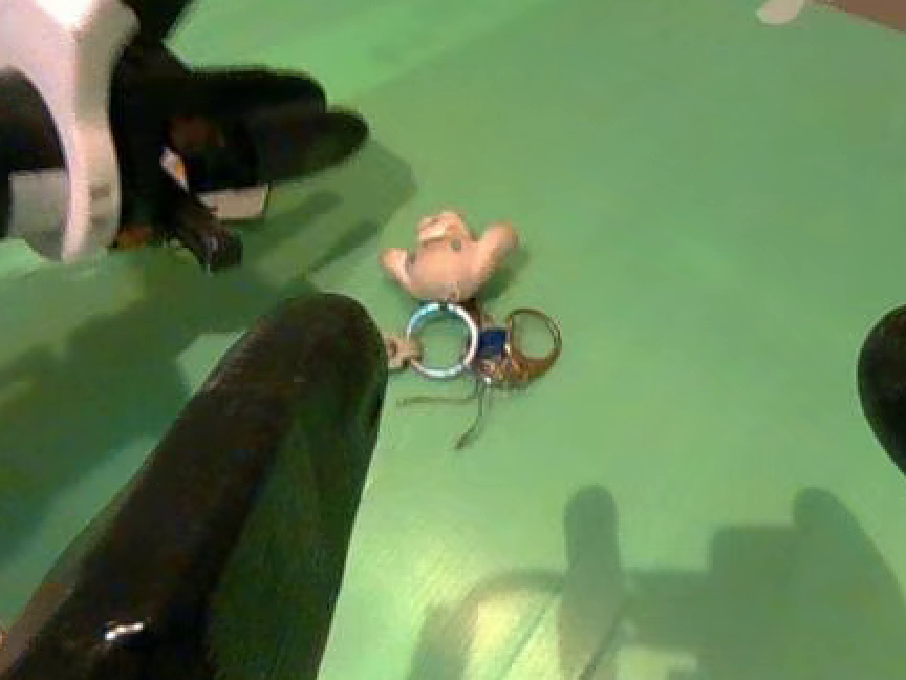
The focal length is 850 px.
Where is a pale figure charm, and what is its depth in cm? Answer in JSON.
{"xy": [445, 255], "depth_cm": 31.3}
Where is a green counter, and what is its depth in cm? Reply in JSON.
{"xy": [789, 259], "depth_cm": 35.6}
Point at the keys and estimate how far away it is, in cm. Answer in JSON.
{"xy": [470, 341], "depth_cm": 31.3}
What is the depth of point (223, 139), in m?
0.286
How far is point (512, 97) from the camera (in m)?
0.412
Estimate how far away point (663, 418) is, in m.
0.305
